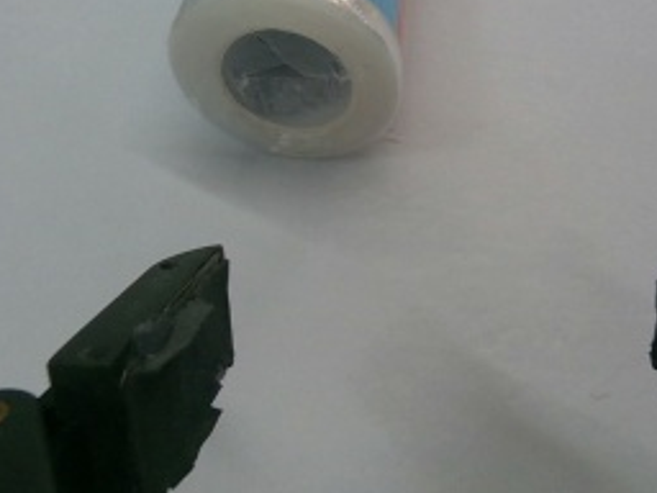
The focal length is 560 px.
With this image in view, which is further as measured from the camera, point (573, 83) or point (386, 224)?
point (573, 83)

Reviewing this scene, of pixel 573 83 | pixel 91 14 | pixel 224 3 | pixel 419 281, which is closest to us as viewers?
pixel 224 3

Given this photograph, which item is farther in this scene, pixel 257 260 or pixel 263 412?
pixel 257 260

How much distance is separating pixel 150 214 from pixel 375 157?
71mm

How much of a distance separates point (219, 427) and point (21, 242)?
0.085m

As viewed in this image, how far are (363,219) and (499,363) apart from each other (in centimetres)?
5.7

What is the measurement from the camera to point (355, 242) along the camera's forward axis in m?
0.162

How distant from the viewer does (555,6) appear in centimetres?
20.5

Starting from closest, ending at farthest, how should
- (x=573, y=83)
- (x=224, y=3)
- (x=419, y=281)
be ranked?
1. (x=224, y=3)
2. (x=419, y=281)
3. (x=573, y=83)

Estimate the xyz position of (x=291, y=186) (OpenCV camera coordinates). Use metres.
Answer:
(-0.011, -0.019, 0.175)

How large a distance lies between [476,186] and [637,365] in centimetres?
6.8

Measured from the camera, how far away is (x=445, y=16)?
0.679 ft

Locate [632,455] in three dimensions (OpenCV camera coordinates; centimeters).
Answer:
(7.2, 5.0, 12.5)

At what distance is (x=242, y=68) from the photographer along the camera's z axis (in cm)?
14.5

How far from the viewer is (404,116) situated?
0.604ft

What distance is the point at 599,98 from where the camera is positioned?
0.588 feet

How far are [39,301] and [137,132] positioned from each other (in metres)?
0.062

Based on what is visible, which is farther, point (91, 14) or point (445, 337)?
point (91, 14)

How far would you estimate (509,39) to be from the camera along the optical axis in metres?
0.197

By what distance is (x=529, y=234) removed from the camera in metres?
0.156

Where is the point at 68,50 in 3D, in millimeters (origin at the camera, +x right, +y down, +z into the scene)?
(-94, -72, 215)

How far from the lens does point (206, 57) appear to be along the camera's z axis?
14.0cm
